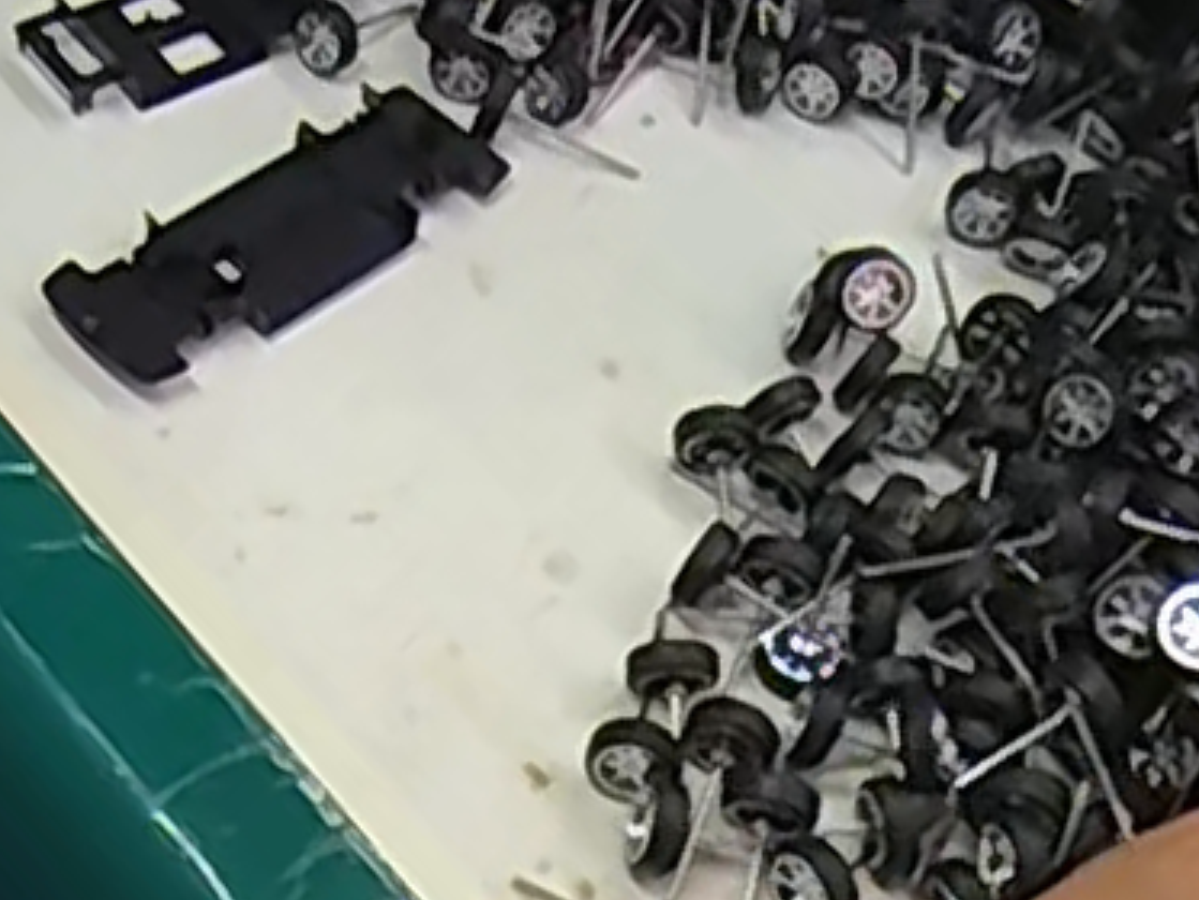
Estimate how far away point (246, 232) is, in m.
0.487
